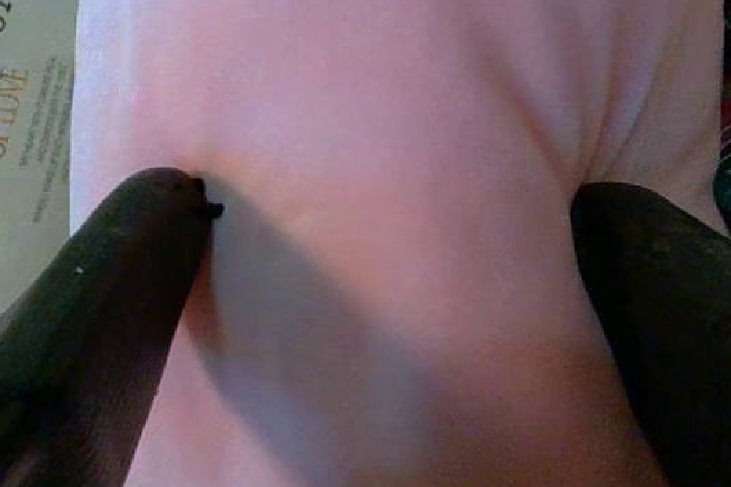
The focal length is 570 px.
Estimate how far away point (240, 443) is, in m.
0.090
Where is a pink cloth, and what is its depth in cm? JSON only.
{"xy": [396, 42], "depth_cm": 8.2}
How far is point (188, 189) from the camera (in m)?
0.091
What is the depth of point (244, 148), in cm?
9.3
